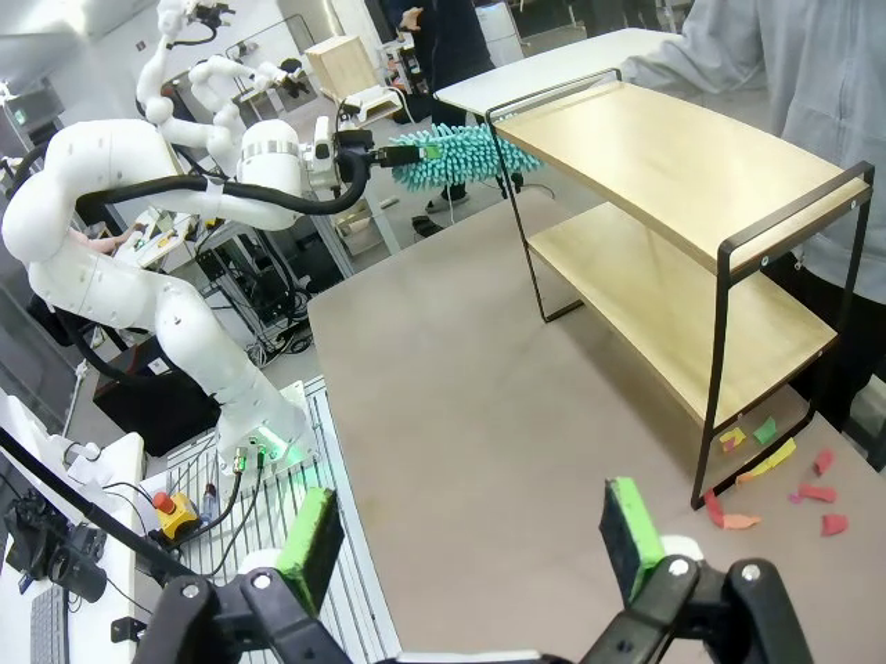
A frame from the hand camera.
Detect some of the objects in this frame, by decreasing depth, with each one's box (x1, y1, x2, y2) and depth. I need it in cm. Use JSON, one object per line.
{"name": "black box", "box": [93, 336, 220, 456], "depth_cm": 213.7}
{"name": "white table", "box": [436, 29, 682, 115], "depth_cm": 186.1}
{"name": "red emergency stop button", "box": [152, 491, 176, 515], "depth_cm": 86.9}
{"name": "yellow paper scrap", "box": [720, 426, 746, 452], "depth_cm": 54.6}
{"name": "green paper scrap", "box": [753, 416, 778, 445], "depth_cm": 52.9}
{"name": "yellow paper scrap", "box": [736, 439, 796, 484], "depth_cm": 49.9}
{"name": "red paper scrap", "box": [703, 490, 761, 530], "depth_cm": 47.7}
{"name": "orange paper scrap", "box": [723, 515, 763, 530], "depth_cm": 47.5}
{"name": "red paper scrap", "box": [814, 448, 833, 476], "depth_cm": 46.5}
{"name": "red paper scrap", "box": [799, 484, 838, 502], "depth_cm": 44.2}
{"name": "red paper scrap", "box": [821, 515, 849, 537], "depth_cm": 41.3}
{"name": "wooden two-tier shelf", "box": [487, 71, 874, 508], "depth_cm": 35.6}

